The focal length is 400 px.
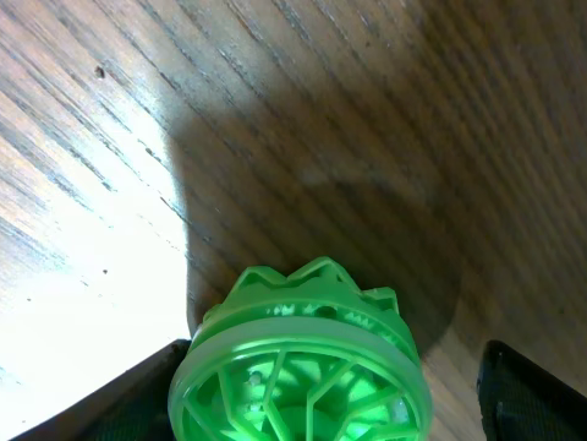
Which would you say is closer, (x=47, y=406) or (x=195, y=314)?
(x=195, y=314)

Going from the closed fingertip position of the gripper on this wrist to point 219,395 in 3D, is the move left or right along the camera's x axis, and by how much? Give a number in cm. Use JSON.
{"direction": "left", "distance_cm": 2.2}

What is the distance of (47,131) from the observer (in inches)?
3.16

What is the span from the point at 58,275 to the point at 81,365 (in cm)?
2.9

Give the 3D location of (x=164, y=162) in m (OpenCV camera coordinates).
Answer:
(-0.025, -0.011, 0.081)

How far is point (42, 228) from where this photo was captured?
91 mm

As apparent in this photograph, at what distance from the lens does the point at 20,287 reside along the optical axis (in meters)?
0.099

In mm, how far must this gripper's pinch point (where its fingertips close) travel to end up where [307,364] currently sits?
25

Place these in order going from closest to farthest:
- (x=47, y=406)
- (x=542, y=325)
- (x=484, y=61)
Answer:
(x=484, y=61), (x=542, y=325), (x=47, y=406)

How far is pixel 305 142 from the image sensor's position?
7.6 cm

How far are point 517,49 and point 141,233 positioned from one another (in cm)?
8.2

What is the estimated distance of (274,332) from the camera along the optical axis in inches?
2.70

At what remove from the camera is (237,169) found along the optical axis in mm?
80

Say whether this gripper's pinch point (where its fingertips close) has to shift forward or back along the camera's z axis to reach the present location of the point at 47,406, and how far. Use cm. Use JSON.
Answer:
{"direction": "forward", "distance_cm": 2.4}

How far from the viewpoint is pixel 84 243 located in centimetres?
9.1

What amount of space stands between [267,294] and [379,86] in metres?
0.043

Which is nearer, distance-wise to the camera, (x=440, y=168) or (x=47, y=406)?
(x=440, y=168)

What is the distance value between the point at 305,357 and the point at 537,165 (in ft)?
0.188

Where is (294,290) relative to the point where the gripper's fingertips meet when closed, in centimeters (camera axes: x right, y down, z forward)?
(-0.8, -2.0, -1.8)

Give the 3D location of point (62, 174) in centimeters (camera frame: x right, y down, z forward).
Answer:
(-4.6, -0.9, 8.4)

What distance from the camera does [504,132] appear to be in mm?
71

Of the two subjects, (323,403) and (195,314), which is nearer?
(323,403)

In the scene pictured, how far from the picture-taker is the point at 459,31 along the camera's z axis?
6.4 centimetres

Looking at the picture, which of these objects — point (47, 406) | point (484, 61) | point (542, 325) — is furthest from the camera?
point (47, 406)

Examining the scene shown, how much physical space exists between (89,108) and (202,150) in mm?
21

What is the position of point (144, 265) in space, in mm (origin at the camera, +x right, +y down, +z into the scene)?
(-33, 10, 93)
